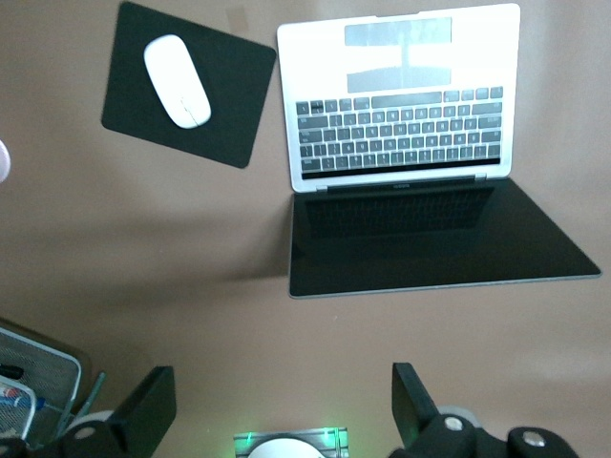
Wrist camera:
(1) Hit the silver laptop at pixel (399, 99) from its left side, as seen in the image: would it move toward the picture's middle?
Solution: no
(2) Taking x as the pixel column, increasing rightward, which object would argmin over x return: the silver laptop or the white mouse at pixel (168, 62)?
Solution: the white mouse
